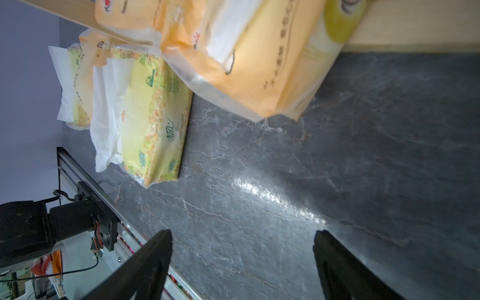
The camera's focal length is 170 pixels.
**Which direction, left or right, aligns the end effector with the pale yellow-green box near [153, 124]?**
Left

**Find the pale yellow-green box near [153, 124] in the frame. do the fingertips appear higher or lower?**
Lower

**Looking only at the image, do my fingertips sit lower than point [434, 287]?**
No

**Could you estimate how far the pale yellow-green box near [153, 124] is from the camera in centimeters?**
15.8 cm

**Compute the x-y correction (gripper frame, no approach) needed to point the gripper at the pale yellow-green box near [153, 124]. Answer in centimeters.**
8.3 cm to the left / 3.4 cm up

